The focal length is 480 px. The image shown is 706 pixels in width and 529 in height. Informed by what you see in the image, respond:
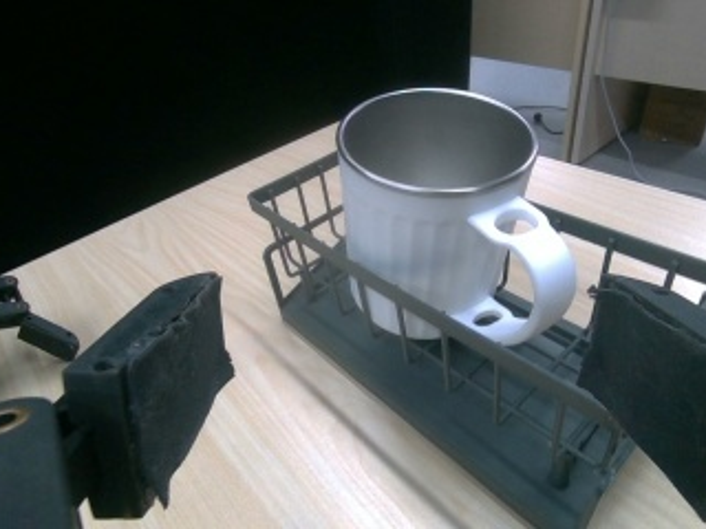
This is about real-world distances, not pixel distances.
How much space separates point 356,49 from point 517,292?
111.0cm

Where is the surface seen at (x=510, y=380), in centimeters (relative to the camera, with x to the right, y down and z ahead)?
(8.4, 6.1, 25.3)

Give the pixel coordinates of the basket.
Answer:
(512,406)

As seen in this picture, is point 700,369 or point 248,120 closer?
point 700,369

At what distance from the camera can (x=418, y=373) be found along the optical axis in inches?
10.77

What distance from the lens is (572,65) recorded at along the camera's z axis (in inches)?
60.24

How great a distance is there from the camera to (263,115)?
3.812ft

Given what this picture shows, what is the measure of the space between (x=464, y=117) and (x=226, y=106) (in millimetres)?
952

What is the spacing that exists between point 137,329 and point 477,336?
134mm

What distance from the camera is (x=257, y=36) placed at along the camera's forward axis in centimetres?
106.5

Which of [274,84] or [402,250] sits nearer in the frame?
[402,250]

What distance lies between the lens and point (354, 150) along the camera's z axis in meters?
0.230

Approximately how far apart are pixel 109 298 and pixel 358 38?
1.087 meters

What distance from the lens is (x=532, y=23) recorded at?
1.548m

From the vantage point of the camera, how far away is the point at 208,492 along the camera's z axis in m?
0.256

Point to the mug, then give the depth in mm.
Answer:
(435, 221), 188 mm

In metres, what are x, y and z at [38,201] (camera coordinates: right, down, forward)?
(-0.581, -0.116, 0.890)

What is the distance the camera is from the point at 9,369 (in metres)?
0.353

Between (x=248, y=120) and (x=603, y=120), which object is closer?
(x=248, y=120)
